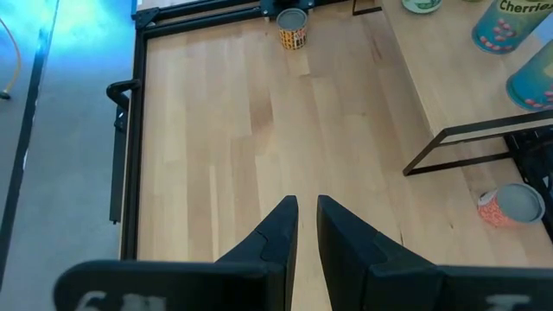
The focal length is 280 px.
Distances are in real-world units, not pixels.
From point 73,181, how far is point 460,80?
1872 mm

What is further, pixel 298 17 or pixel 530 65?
pixel 298 17

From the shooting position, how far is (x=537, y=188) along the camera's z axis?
475 mm

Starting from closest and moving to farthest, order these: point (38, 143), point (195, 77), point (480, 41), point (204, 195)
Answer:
point (480, 41), point (204, 195), point (195, 77), point (38, 143)

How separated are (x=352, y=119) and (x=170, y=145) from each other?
38.3 centimetres

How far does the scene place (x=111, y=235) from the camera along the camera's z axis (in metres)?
1.44

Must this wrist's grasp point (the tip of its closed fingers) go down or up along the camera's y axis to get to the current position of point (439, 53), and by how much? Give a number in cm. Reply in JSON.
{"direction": "up", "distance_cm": 18.3}

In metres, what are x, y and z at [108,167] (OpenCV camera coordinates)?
(-0.975, 0.048, 1.586)

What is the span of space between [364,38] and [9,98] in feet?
7.72

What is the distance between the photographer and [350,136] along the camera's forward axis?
0.56 metres

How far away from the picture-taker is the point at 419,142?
1.751 feet

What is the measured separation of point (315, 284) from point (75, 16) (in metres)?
2.61

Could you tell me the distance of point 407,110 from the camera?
55.9 centimetres

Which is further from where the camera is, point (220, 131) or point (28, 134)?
point (28, 134)

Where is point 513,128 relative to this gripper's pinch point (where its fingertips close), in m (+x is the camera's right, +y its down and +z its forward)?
(0.290, -0.058, 0.244)

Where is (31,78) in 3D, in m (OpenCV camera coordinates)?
(-1.705, -0.556, 1.906)

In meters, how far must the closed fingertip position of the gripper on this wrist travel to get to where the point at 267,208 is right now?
0.42

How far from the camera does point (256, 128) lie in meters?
0.58

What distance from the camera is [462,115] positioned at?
1.276 ft

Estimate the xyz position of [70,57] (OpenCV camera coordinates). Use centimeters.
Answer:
(-146.3, -71.1, 193.9)

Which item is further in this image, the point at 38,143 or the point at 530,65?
the point at 38,143

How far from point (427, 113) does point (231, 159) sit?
1.175 ft

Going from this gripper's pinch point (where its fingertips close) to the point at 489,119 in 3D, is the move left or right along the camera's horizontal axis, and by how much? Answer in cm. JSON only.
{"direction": "right", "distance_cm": 28.0}

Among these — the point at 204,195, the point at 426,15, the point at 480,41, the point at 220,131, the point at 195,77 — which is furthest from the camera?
the point at 195,77

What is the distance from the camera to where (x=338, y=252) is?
0.08 m

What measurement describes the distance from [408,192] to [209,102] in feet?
1.46

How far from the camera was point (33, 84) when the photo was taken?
188.4cm
